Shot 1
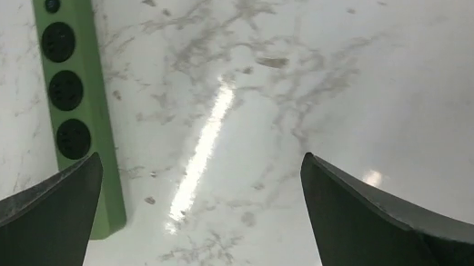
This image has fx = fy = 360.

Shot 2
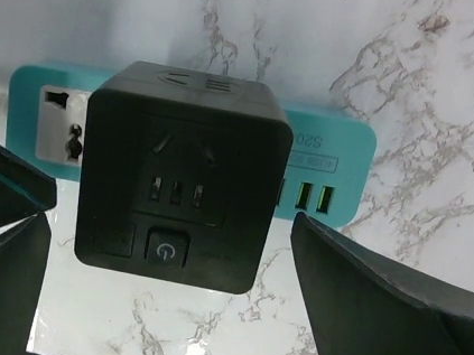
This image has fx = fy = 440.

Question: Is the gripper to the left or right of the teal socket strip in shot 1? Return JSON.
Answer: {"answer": "right"}

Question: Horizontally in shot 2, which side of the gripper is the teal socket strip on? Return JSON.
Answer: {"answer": "right"}

